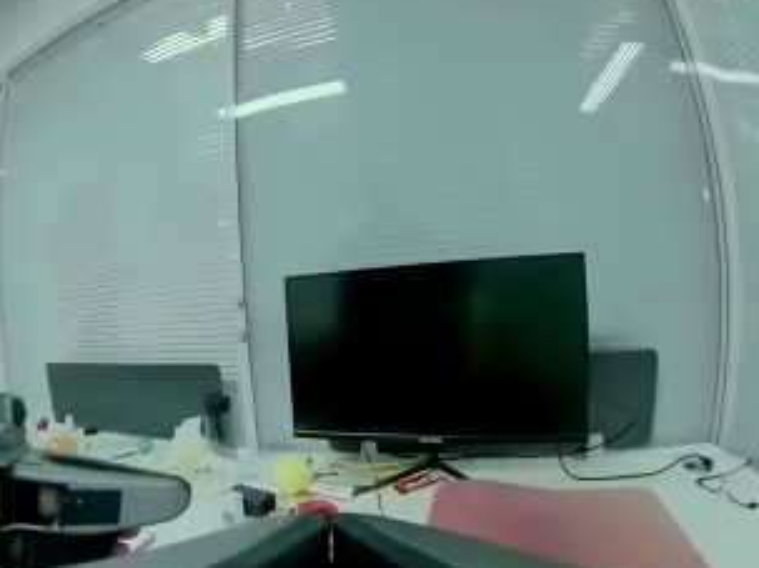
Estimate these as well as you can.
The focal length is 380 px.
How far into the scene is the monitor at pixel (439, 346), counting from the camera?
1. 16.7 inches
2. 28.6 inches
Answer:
2. 28.6 inches
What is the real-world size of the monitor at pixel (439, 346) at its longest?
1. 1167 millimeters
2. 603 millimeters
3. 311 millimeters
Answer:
2. 603 millimeters
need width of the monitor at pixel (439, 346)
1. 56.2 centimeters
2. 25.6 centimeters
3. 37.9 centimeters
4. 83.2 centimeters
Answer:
3. 37.9 centimeters
